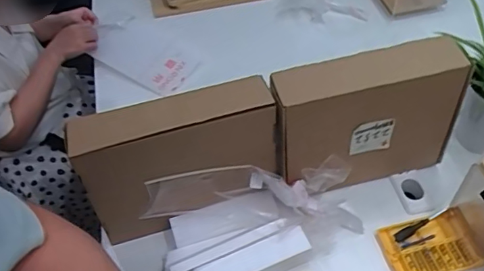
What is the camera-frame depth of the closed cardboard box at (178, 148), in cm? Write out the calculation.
Opposite edges: (71, 161), (276, 111)
True span across the view: about 37.3 cm
Apparent span = sqrt((276 - 71)^2 + (161 - 111)^2) = 211 px
Focal length: about 490 px
Depth = focal length * true span / apparent span = 490 * 37.3 / 211 = 86.6 cm
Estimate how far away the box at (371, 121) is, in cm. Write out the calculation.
Opposite edges: (278, 122), (469, 79)
True span across the view: about 35.9 cm
Apparent span = sqrt((469 - 278)^2 + (122 - 79)^2) = 196 px
Depth = focal length * true span / apparent span = 490 * 35.9 / 196 = 89.8 cm
